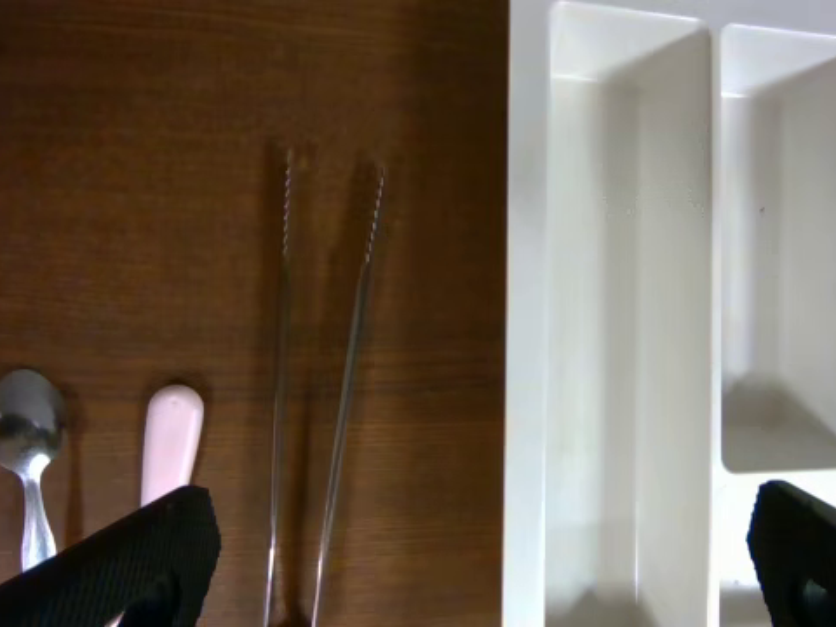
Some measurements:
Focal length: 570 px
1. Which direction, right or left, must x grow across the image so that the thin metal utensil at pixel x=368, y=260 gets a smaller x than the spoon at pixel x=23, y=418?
left
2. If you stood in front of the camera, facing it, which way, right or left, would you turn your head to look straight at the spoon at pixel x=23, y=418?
right
